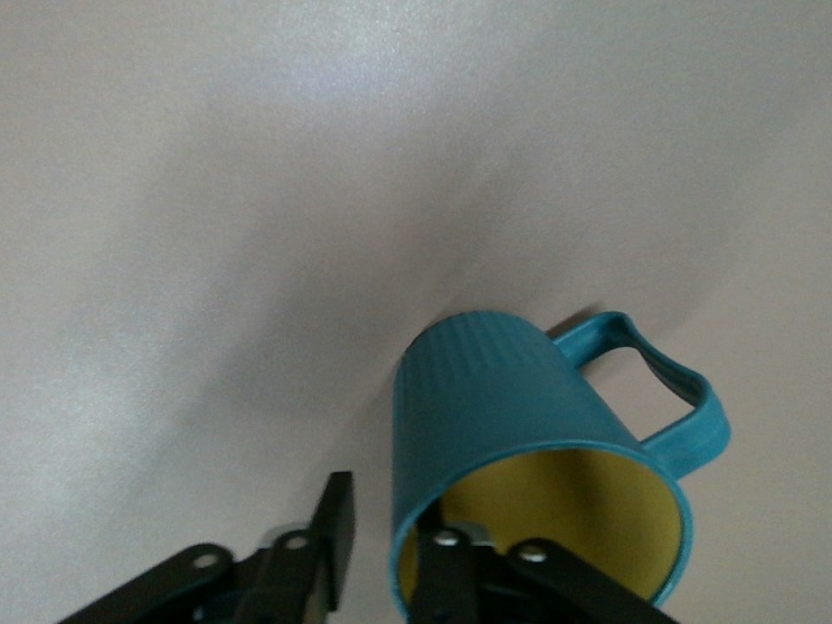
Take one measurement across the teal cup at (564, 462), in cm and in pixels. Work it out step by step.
Physical size ≈ 9.1 cm
Endpoints: (392, 460), (704, 464)
Size in pixels = √((704 − 392)² + (464 − 460)²) = 312 px
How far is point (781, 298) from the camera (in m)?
0.228
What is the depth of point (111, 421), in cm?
21.8
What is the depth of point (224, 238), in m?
0.193
